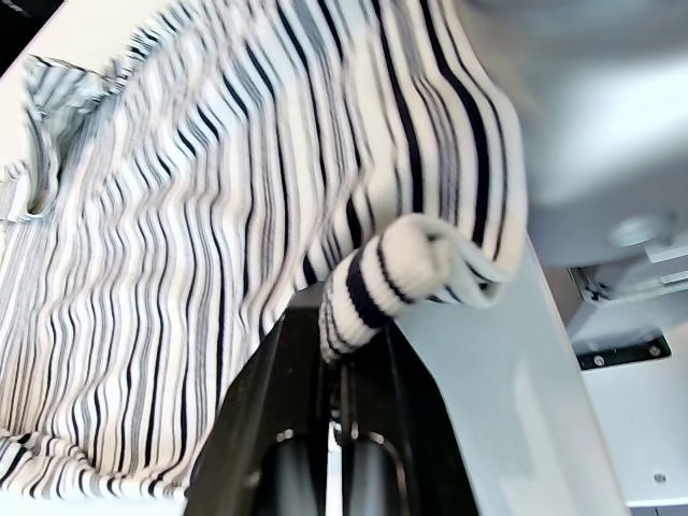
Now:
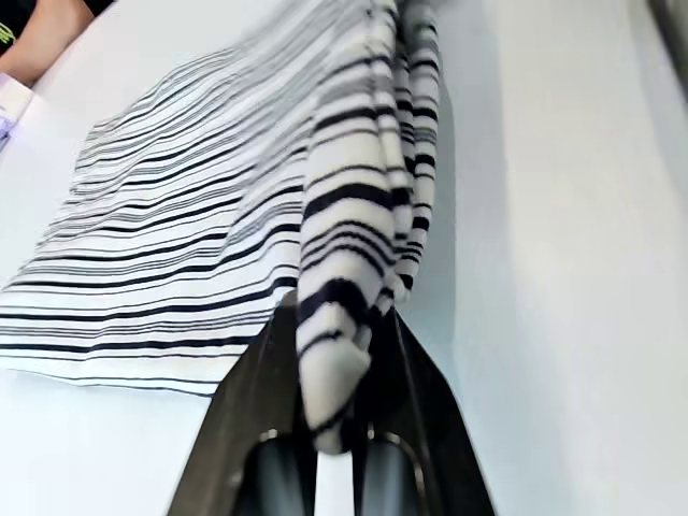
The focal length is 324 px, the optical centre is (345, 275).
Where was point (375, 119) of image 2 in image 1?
moved
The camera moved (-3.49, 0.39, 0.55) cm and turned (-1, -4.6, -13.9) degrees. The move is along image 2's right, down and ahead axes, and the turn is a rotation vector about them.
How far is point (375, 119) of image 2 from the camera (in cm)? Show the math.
Match in image 1: it moved, so can't triangulate
Depth by eye ~ 7.9 cm
